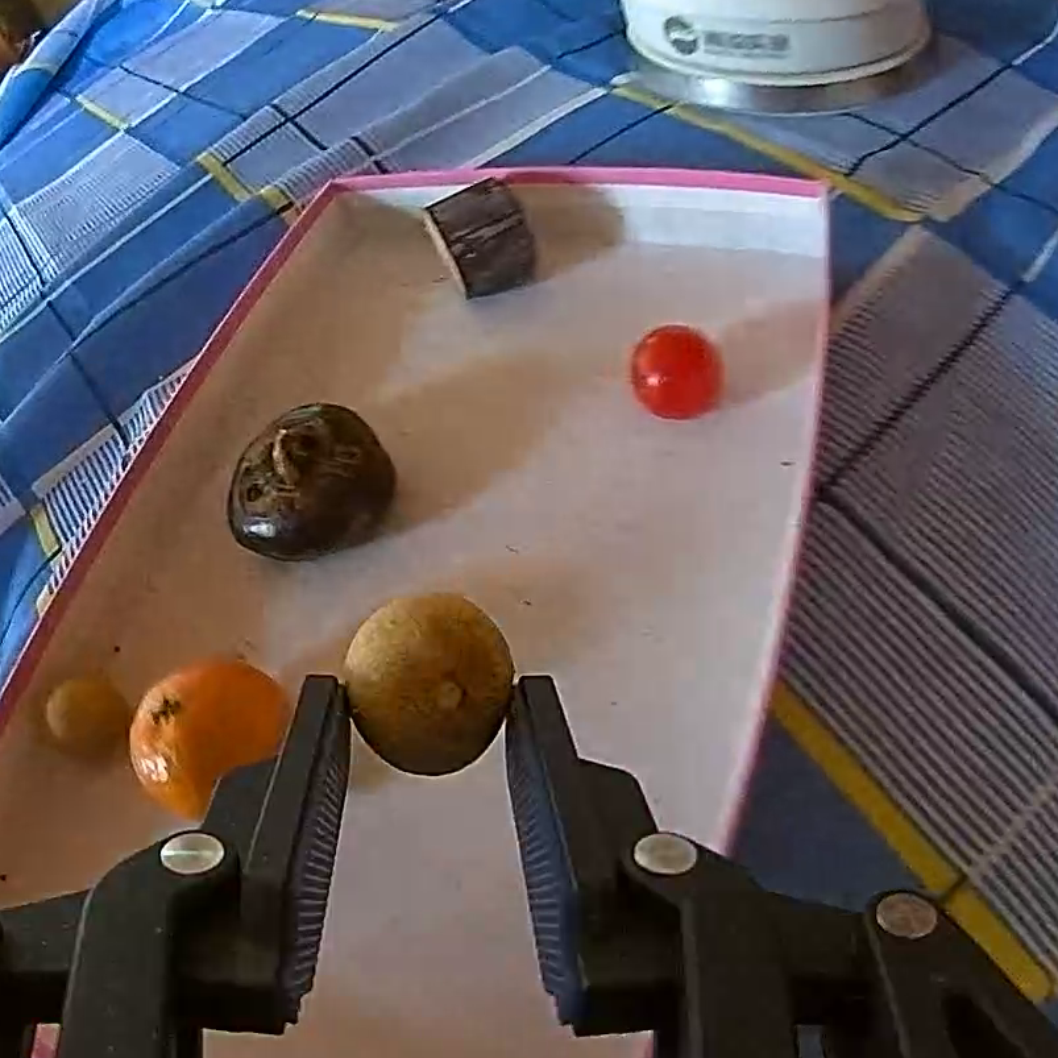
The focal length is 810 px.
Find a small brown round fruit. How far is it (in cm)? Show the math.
Location: (431, 684)
Endpoints: (400, 598), (461, 768)
Size in pixels = √((461 - 400)² + (768 - 598)²) = 181 px
True size ≈ 2.7 cm
Depth = focal length × true size / size in pixels = 810 × 2.7 / 181 = 12.1 cm
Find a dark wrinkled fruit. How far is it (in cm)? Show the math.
Location: (312, 482)
Endpoints: (227, 509), (388, 455)
Size in pixels = √((388 - 227)² + (509 - 455)²) = 170 px
True size ≈ 4.9 cm
Depth = focal length × true size / size in pixels = 810 × 4.9 / 170 = 23.3 cm
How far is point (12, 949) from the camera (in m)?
0.065
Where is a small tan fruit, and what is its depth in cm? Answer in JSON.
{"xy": [84, 713], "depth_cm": 20.5}
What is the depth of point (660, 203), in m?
0.247
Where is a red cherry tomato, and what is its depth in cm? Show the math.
Location: (677, 370)
Endpoints: (677, 323), (677, 420)
Size in pixels = 420 - 323 = 97 px
True size ≈ 2.6 cm
Depth = focal length × true size / size in pixels = 810 × 2.6 / 97 = 21.7 cm
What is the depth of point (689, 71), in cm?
30.4
